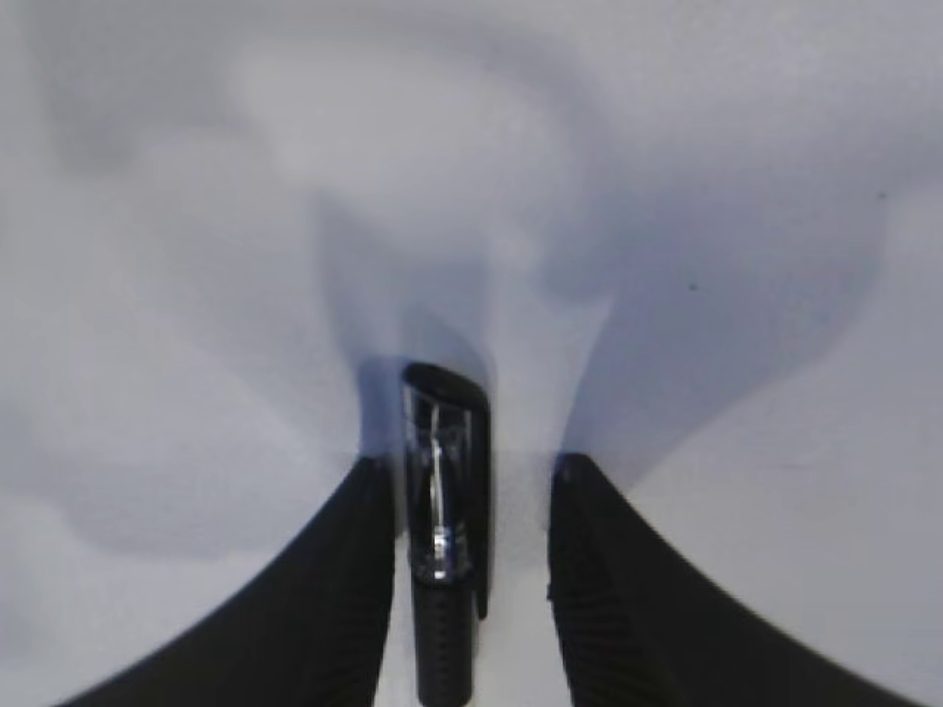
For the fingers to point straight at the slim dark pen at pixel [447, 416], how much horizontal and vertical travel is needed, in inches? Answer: You'd go 0.1 in to the left and 0.7 in up.
